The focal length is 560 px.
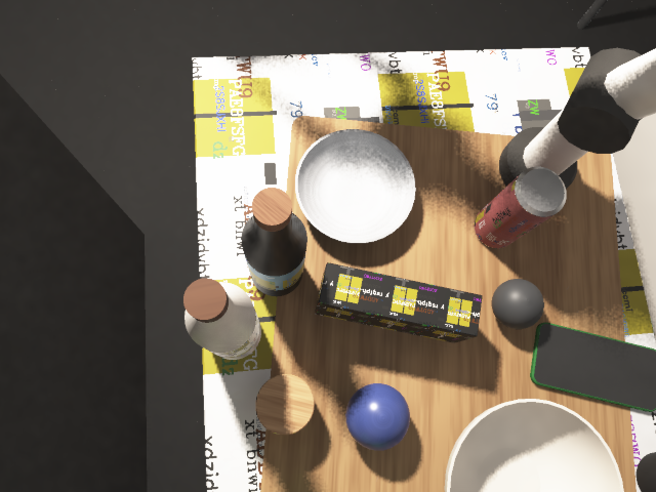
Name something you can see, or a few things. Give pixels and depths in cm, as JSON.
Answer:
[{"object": "box", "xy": [398, 303], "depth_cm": 56.2}, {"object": "cylinder", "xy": [285, 404], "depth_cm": 55.5}, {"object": "phone", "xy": [596, 367], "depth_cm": 63.4}, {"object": "bowl", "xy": [355, 186], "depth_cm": 67.3}]

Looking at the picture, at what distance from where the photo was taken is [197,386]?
136.9 centimetres

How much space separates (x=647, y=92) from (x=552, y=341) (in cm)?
29.5

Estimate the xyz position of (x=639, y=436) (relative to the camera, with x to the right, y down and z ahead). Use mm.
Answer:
(353, 216, 626)

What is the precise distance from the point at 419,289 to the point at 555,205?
0.156 meters

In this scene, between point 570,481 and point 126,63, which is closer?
point 570,481

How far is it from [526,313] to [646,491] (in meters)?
0.234

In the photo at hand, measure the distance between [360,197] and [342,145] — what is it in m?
0.066

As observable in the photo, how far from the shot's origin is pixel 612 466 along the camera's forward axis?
1.794 feet

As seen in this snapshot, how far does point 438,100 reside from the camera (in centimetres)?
71.5

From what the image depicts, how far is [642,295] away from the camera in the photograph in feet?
2.194

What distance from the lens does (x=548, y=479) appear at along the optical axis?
60.1cm

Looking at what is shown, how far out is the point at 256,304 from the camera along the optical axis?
0.633 meters

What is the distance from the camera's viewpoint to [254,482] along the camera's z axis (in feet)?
1.923

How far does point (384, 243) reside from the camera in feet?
2.170

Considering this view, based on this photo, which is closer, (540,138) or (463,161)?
(540,138)

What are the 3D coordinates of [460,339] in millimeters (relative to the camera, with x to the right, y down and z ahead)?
(144, 102, 602)

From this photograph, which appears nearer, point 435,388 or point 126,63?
point 435,388
